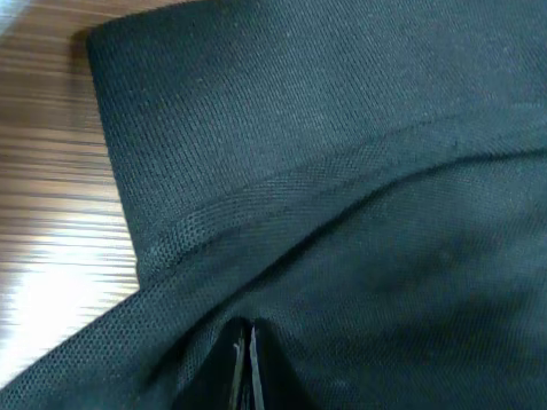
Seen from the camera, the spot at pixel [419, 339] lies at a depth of 0.112 meters.
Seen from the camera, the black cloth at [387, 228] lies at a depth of 0.114 meters.
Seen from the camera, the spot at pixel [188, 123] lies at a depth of 0.101 meters.
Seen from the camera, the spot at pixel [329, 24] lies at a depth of 0.114 meters.
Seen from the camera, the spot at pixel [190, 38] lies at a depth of 0.104 meters.
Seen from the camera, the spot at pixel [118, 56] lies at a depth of 0.099 meters.
